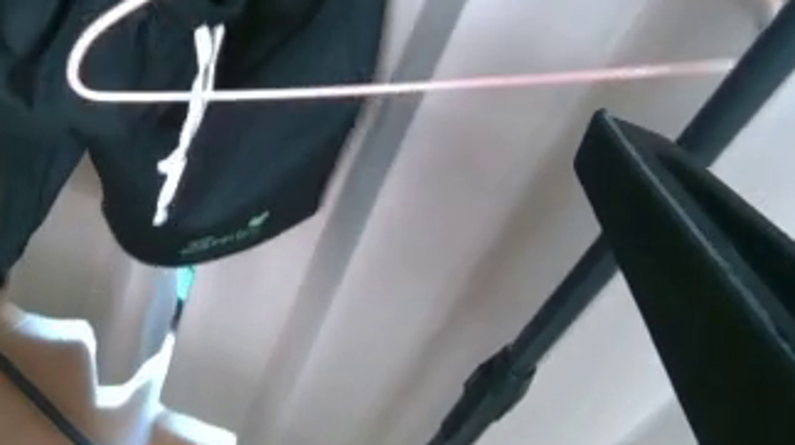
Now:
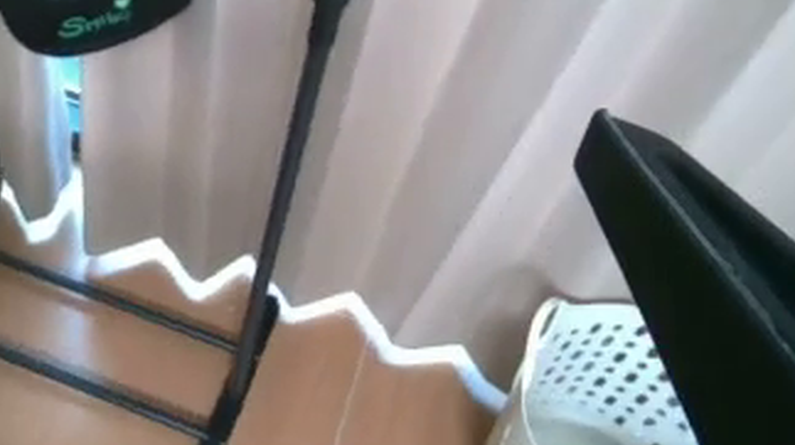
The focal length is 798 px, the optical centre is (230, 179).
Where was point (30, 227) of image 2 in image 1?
[101, 390]
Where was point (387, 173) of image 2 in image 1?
out of view
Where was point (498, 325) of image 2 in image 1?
out of view
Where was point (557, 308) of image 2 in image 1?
out of view
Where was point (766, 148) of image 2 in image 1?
out of view
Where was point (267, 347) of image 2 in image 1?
out of view
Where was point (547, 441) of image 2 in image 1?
out of view
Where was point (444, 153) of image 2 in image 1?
out of view
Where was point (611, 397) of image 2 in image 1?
out of view
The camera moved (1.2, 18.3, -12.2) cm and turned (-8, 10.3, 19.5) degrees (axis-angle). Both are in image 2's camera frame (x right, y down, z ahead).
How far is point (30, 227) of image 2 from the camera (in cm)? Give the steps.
Same point in image 1: (101, 390)
Lens distortion: small
Without the rotation = (101, 390) rotated by (8, -10.3, -19.5) degrees = (18, 337)
Parallax in y = 337 − 227 = 110 px
Pixels from centre = 337 − 179 = 158 px
Depth = (focal length × move down − pixels from centre × move ahead) / parallax = (798 × 18.3 − 158 × (-12.2)) / 110 = (14603.4 − (-1927.6)) / 110 = 16531 / 110 = 150.3 cm
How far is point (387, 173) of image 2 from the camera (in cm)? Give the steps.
Same point in image 1: out of view, so can't triangulate
Depth ≈ 118.8 cm
